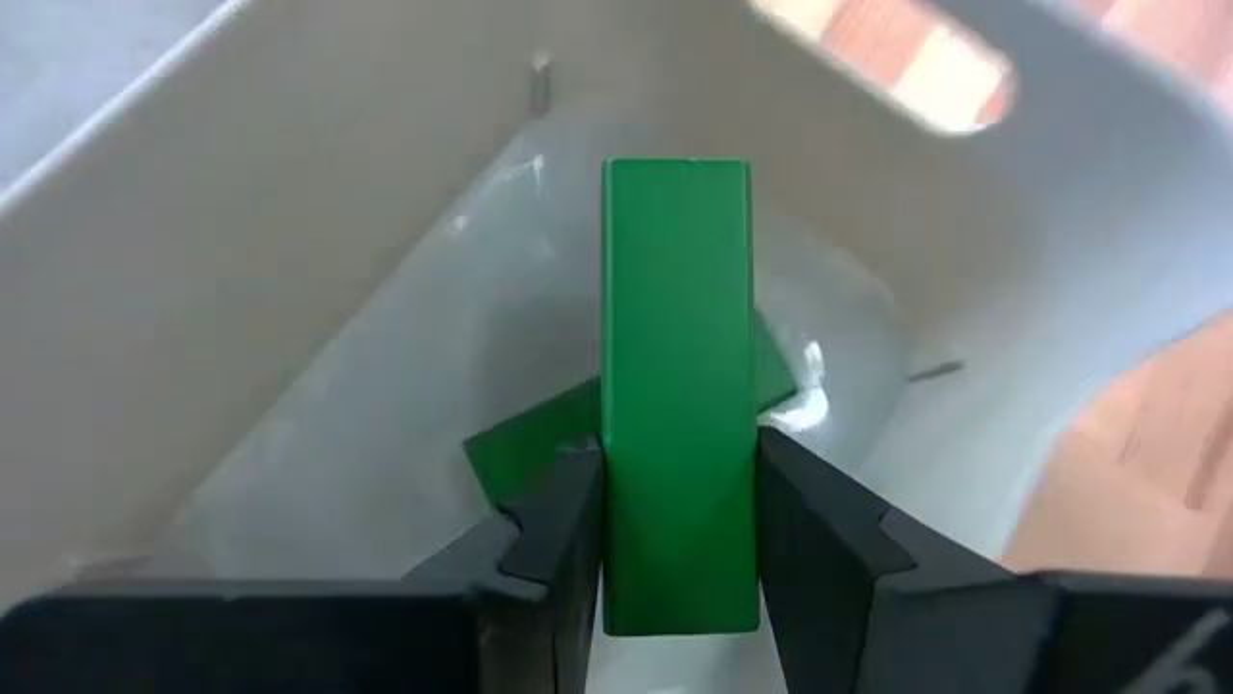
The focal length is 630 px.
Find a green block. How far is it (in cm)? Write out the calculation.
Pixel: (673, 367)
Edges: (681, 159), (681, 635)
Span in the image = 635 − 159 = 476 px
Real span ≈ 7.3 cm
Depth = focal length × real span ÷ span in the image = 630 × 7.3 ÷ 476 = 9.7 cm
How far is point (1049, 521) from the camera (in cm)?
16.0
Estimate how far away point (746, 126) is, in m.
0.149
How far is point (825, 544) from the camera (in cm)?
7.5
